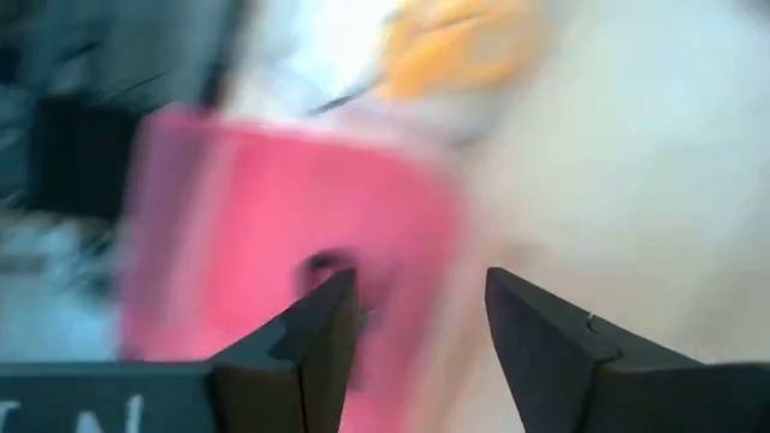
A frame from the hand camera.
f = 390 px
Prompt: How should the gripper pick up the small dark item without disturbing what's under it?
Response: Pinch it gently and lift straight up

Prompt: Work out how far left or right the point at pixel [321, 265] is from the claw. Give it in inches.
Response: left: 2.3

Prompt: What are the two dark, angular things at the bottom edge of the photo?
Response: Gripper fingers

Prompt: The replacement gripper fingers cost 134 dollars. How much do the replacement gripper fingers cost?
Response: The replacement gripper fingers cost 134 dollars.

Prompt: How far must the jaws travel forward to reach the level of the point at pixel [321, 265] in inches?
Response: 6.1

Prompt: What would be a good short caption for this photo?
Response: Blurry view of a tabletop between gripper fingers

